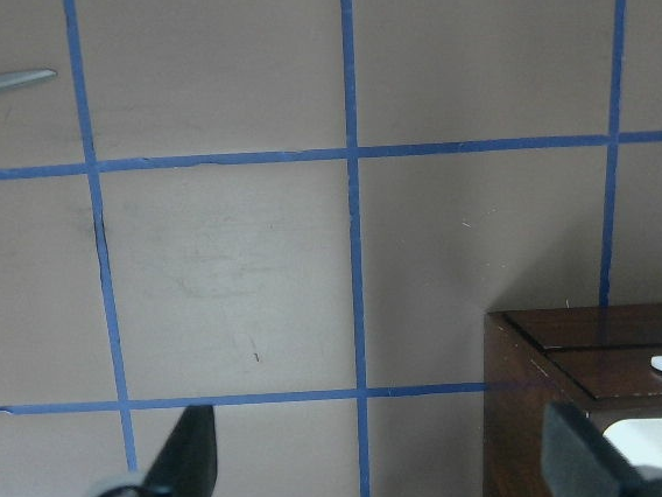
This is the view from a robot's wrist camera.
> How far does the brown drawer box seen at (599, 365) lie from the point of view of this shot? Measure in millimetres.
400 millimetres
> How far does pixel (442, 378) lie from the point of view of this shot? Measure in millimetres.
528 millimetres
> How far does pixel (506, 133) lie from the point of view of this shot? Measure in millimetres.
486 millimetres
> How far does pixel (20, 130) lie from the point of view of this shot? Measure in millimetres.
492 millimetres
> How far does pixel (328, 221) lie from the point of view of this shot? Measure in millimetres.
511 millimetres
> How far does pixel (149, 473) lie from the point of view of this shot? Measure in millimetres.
115 millimetres
